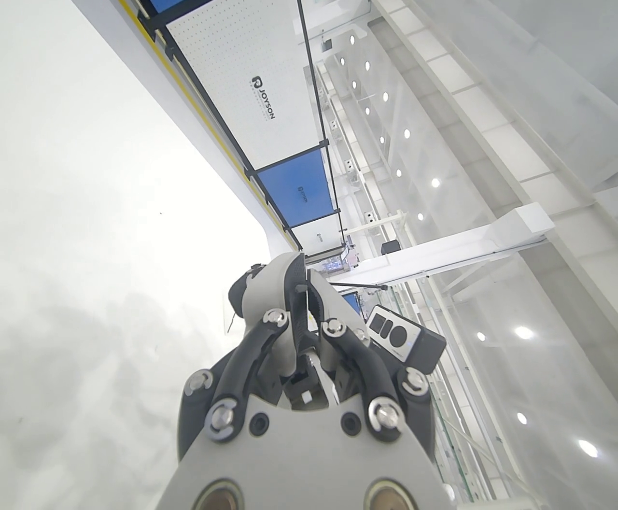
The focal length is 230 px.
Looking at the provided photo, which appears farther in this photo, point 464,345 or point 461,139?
point 464,345

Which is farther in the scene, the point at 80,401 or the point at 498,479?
the point at 498,479

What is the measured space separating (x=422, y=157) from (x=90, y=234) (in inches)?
192.71

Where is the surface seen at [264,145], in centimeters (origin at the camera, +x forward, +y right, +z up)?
(224.4, -39.7, 126.7)

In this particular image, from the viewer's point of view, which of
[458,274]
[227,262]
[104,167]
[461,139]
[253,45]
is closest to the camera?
[104,167]

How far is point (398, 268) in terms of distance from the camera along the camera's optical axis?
10.270 feet

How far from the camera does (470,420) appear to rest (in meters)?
4.09

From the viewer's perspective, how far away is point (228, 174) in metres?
2.05

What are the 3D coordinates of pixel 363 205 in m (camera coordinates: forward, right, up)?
(4.889, 1.348, 1.402)

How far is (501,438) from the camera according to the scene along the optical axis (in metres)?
3.38

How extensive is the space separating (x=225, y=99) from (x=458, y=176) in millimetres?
3390

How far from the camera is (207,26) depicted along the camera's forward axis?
145.3cm

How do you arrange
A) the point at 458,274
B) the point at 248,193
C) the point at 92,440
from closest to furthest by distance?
1. the point at 92,440
2. the point at 248,193
3. the point at 458,274

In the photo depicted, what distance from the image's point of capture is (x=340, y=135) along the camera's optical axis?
16.370 ft

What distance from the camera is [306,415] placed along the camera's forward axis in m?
0.06

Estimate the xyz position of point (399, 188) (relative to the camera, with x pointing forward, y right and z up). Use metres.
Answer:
(4.875, 2.153, 1.780)

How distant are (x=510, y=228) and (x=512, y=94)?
1681 millimetres

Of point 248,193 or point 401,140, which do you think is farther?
point 401,140

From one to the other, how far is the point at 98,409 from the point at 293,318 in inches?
7.56

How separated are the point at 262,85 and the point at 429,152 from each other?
3.25 meters

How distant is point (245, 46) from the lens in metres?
1.57

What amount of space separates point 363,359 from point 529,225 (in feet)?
10.74

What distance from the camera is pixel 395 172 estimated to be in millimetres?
4859
